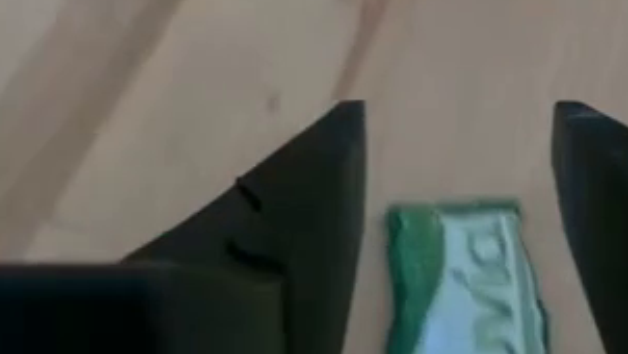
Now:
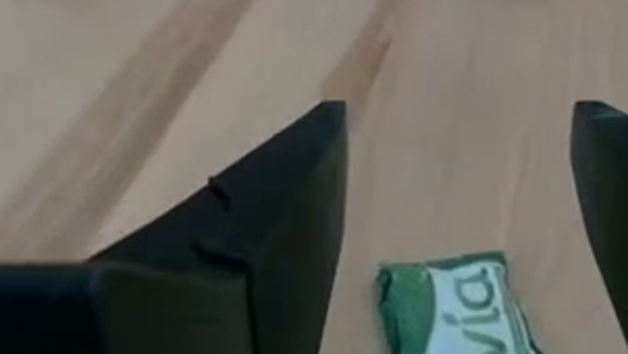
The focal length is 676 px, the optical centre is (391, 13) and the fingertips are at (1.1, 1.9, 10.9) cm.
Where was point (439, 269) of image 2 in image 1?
[452, 218]
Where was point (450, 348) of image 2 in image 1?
[456, 309]
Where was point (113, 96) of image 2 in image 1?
out of view
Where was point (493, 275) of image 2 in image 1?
[507, 230]
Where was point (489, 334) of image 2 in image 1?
[497, 297]
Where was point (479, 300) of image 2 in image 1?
[490, 258]
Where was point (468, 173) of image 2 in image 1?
[492, 104]
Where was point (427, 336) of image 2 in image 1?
[433, 290]
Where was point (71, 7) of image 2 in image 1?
out of view
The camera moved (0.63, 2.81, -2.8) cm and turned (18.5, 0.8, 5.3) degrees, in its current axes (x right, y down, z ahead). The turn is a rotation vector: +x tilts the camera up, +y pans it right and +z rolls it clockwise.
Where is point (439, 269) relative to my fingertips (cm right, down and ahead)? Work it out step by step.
Match in image 1: (452, 218)
Lens distortion: small
Corrected for the turn = (452, 218) rotated by (-18.5, -0.8, -5.3) degrees = (485, 484)
Shift in y = 484 - 269 = 215 px
Pixels from centre = 484 - 13 = 471 px
Depth = (focal length × move down - pixels from centre × move ahead) / shift = (676 × 2.81 - 471 × (-2.8)) / 215 = (1899.56 - (-1318.8)) / 215 = 3218.36 / 215 = 15.0 cm
Right of the camera = (x - centre x) × depth / focal length = (439 - 391) × 15.0 / 676 = 1.1 cm
Down from the camera = (y - centre y) × depth / focal length = (269 - 13) × 15.0 / 676 = 5.7 cm
Offset = (right, down, depth) - fingertips = (1.1, 5.7, 15.0) - (1.1, 1.9, 10.9) = (0.0, 3.8, 4.1) cm
If I closed now, would that point be between the fingertips? no
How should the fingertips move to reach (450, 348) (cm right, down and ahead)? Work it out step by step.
Match in image 1: (456, 309)
Lens distortion: small
Corrected for the turn = (456, 309) rotated by (-18.5, -0.8, -5.3) degrees = (505, 614)
Shift in y = 614 - 348 = 266 px
Pixels from centre = 614 - 13 = 601 px
Depth = (focal length × move down - pixels from centre × move ahead) / shift = (676 × 2.81 - 601 × (-2.8)) / 266 = (1899.56 - (-1682.8)) / 266 = 3582.36 / 266 = 13.5 cm
Right of the camera = (x - centre x) × depth / focal length = (450 - 391) × 13.5 / 676 = 1.2 cm
Down from the camera = (y - centre y) × depth / focal length = (348 - 13) × 13.5 / 676 = 6.7 cm
Offset = (right, down, depth) - fingertips = (1.2, 6.7, 13.5) - (1.1, 1.9, 10.9) = (0.1, 4.8, 2.6) cm
If I closed now, would that point be between the fingertips? no
